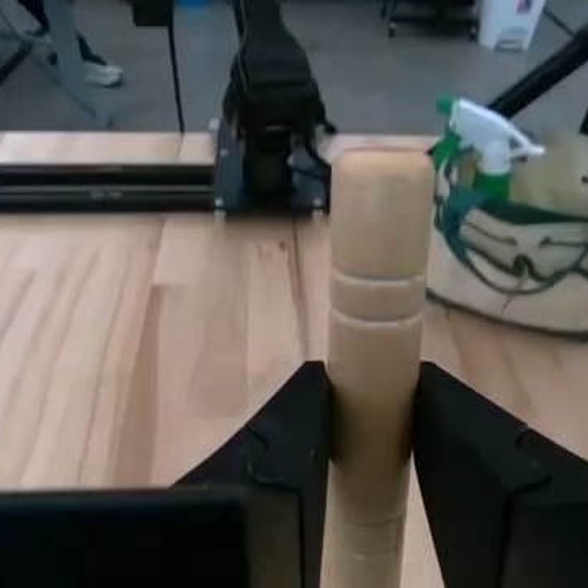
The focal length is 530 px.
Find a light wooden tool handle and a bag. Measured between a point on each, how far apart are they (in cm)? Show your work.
Light wooden tool handle: pixel (381, 178), depth ≈ 8.2 cm
Bag: pixel (541, 255), depth ≈ 40.4 cm
Difference in the image plane ≈ 15.9 cm
Depth difference = 40.4 − 8.2 = 32.2 cm
Total distance = √(difference in the image plane² + depth difference²) = √(15.9² + 32.2²) = 35.9 cm
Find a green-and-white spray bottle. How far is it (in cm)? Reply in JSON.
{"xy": [479, 129], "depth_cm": 42.9}
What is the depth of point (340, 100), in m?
2.774
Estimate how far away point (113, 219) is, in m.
0.571
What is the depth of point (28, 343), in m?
0.444
